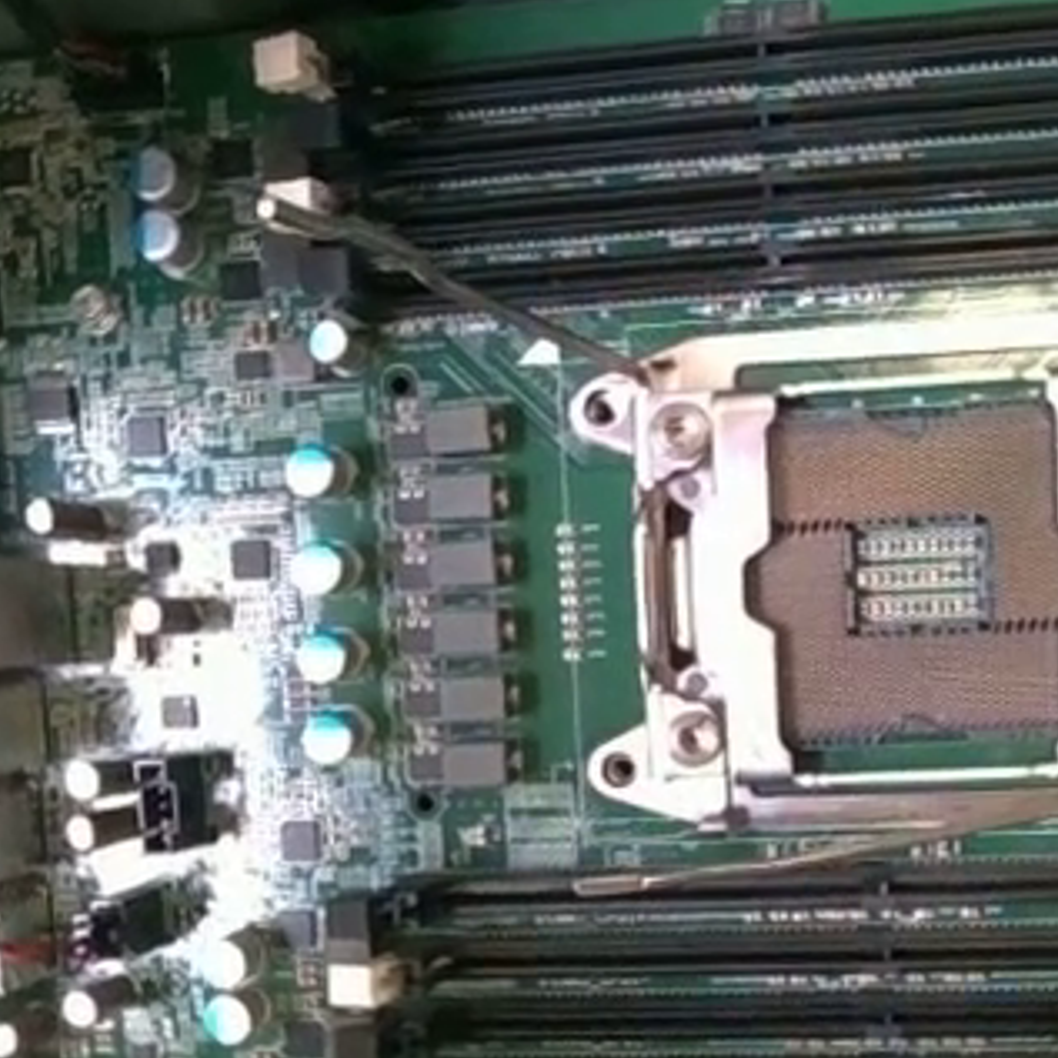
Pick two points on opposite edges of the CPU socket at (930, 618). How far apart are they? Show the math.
Real size ≈ 7.4 cm
Endpoints: (913, 321), (941, 807)
Size in the image = √((941 - 913)² + (807 - 321)²) = 487 px
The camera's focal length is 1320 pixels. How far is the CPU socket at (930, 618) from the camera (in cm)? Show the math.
Distance from the camera = focal length × real size / size in the image = 1320 × 7.4 / 487 = 20.1 cm
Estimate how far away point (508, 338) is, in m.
0.206
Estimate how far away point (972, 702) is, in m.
0.199
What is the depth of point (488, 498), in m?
0.201
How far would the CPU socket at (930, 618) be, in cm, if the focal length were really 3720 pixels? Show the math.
Distance from the camera = focal length × real size / size in the image = 3720 × 7.4 / 487 = 56.5 cm
